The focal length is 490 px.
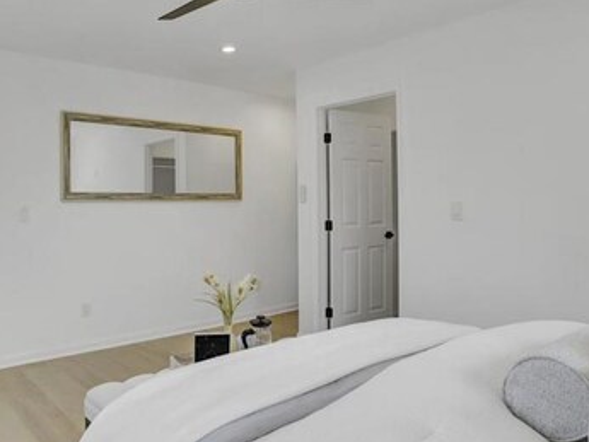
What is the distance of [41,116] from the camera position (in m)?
3.52

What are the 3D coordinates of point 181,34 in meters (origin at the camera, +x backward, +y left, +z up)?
(-3.26, 0.79, 1.28)

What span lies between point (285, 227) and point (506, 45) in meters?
2.86

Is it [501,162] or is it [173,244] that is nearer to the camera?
[501,162]

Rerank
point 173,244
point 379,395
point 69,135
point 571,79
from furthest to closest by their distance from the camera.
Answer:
point 173,244, point 69,135, point 571,79, point 379,395

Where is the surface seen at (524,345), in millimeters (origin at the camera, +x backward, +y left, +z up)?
(-1515, -633, -350)

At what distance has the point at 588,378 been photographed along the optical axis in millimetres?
1048

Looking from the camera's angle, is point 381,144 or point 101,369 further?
point 381,144

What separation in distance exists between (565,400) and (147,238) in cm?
368

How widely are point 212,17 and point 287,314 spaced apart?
3.21m

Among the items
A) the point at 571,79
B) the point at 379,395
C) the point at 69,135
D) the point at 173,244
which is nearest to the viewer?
the point at 379,395

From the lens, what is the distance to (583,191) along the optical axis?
9.61 ft

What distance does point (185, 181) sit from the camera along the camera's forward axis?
14.6 ft

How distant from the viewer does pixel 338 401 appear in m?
1.11

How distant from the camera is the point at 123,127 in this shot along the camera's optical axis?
400cm

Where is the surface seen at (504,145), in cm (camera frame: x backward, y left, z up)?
(-319, -123, 46)

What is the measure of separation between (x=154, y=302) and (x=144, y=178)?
1.12 metres

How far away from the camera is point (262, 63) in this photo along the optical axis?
404 centimetres

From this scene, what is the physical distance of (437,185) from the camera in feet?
11.4

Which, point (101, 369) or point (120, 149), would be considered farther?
point (120, 149)

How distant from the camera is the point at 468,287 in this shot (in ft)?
11.0

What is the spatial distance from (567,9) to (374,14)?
101 cm

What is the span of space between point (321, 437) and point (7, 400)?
266 centimetres
